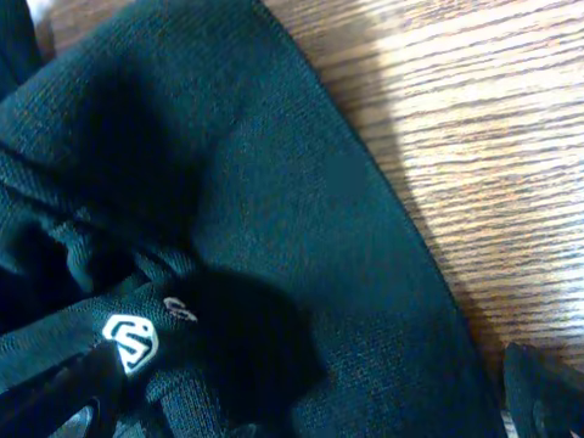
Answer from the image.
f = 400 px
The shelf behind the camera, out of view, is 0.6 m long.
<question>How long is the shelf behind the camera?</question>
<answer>The shelf is 0.6 m long.</answer>
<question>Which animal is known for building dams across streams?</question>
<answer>Beavers are known for building dams across streams.</answer>
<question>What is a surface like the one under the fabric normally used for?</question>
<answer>A flat surface like that is normally used for resting things on, as on a table or desk.</answer>
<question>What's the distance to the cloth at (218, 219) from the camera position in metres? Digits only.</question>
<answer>0.108</answer>
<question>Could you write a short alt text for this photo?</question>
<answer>Close-up of dark teal fabric with a white S-like emblem, lying crumpled on a wood-grain surface.</answer>
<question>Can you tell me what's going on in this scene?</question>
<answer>A dark blue-green piece of fabric lies on a striped wood-grain surface, smooth in the middle and bunched up on the left. A white emblem resembling an S stands out near the lower left. Dark shapes poke in at the bottom corners, probably parts of the gripper.</answer>
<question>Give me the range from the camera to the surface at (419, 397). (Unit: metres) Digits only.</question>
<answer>0.096</answer>
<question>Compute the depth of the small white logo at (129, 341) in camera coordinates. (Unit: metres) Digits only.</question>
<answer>0.101</answer>
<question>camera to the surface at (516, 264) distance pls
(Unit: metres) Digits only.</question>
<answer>0.091</answer>
